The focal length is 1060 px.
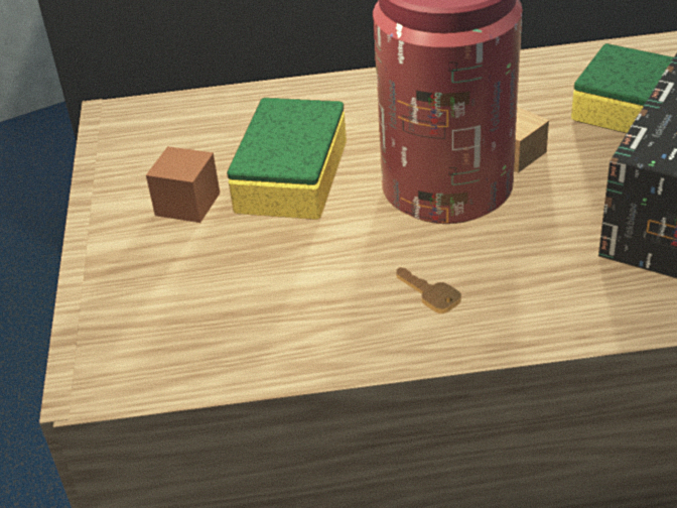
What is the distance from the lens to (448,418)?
22.55 inches

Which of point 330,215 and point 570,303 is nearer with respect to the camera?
point 570,303

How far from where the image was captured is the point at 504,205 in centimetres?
65.7

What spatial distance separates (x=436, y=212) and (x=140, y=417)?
214 millimetres

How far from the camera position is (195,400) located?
549 millimetres

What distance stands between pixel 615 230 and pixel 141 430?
28.3cm

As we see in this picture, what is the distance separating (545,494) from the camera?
2.055 feet

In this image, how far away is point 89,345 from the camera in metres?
0.59

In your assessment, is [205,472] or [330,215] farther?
[330,215]

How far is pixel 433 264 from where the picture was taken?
61.8 centimetres

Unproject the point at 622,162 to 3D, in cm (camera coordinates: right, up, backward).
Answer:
(15.2, 4.9, -56.7)

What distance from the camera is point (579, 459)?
0.61 m

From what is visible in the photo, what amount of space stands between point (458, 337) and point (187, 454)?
159mm

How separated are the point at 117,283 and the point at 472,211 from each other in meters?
0.22

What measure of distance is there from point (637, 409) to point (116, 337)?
0.958 ft

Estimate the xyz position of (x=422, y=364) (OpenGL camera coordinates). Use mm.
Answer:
(44, -58, -558)

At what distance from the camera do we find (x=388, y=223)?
2.135 feet

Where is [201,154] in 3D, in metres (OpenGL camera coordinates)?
(-0.086, 0.063, -0.664)

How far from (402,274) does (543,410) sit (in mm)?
110

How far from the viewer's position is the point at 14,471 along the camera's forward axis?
2.37m
